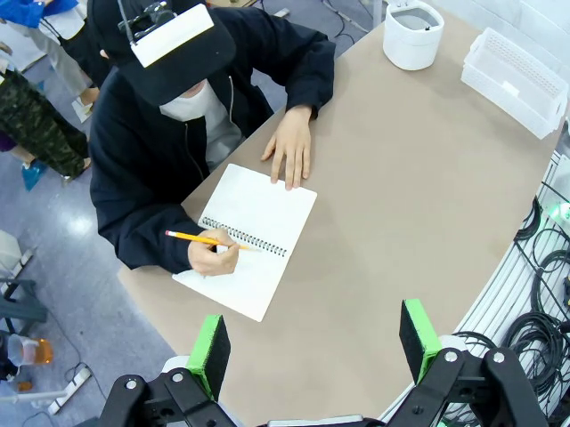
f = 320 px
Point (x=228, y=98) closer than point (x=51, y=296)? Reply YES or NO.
YES
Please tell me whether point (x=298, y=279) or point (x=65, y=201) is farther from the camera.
point (x=65, y=201)
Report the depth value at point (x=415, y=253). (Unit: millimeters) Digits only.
585
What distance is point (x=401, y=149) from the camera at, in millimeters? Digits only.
654
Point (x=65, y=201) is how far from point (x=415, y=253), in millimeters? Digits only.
2089
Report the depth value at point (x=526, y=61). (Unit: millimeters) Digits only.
630
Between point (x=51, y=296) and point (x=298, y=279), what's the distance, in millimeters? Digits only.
1825
